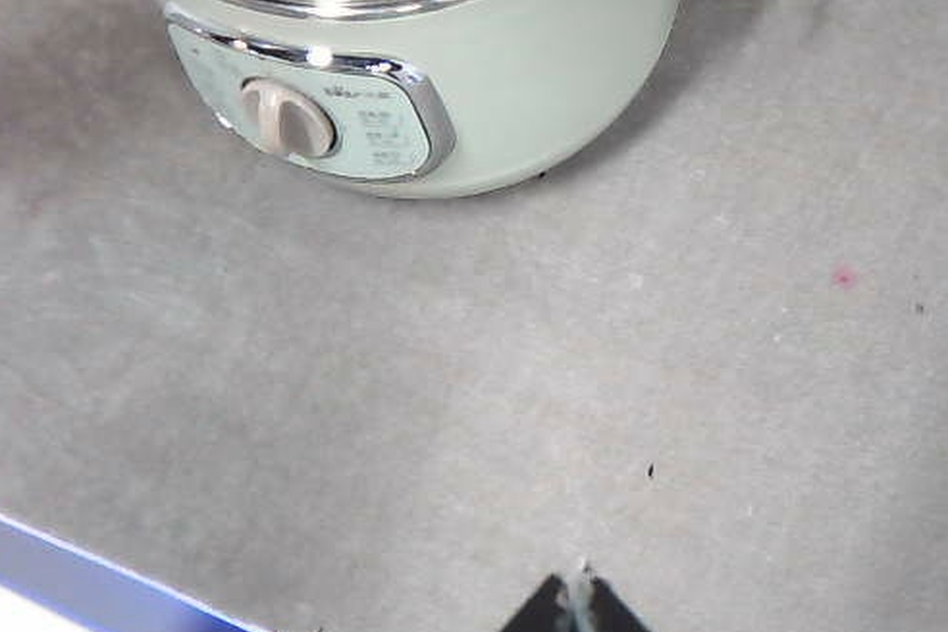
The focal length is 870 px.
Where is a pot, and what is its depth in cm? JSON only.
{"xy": [526, 81], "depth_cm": 36.1}
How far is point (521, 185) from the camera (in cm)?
44.1
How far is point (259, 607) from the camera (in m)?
0.383
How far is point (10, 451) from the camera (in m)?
0.410
